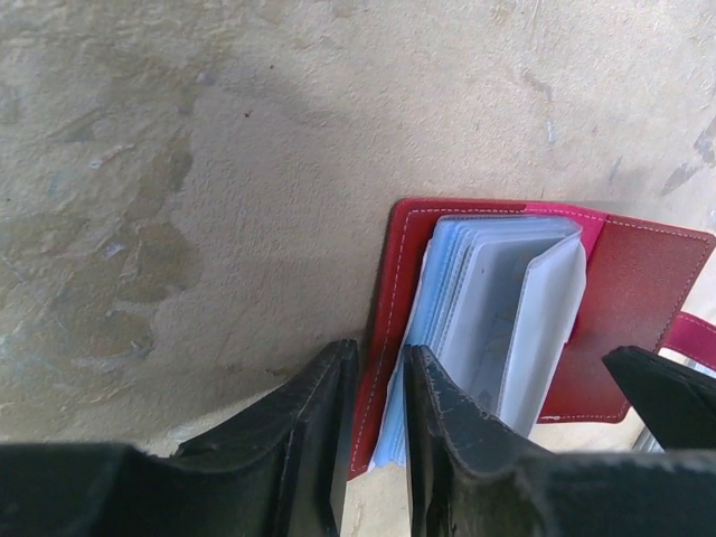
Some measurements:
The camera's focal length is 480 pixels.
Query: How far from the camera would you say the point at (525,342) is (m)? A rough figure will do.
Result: About 0.15 meters.
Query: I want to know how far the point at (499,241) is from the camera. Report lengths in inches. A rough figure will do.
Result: About 6 inches.
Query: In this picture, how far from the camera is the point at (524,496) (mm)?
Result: About 30 millimeters.
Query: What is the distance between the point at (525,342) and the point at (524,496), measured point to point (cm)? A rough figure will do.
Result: About 13 centimeters.
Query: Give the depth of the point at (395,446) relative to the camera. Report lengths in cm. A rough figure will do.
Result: About 17 centimeters.
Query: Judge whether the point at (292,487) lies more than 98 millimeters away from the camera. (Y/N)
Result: N.
